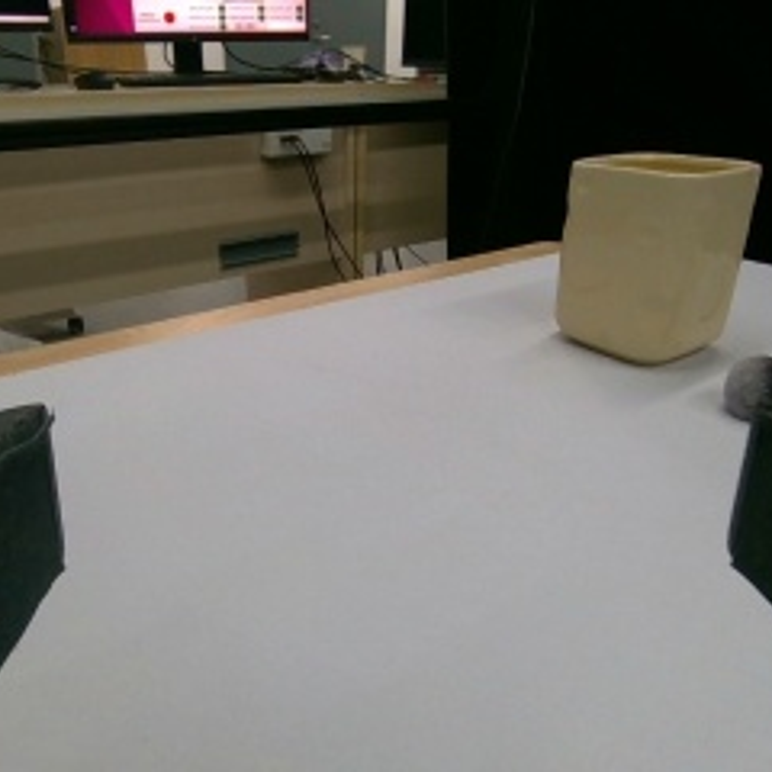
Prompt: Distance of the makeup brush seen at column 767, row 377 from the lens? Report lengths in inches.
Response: 13.4 inches

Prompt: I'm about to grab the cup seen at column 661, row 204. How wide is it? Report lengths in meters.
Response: 0.096 meters

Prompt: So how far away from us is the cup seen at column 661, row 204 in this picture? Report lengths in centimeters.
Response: 36.7 centimeters

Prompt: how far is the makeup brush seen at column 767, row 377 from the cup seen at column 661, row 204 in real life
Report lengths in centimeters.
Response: 10.4 centimeters

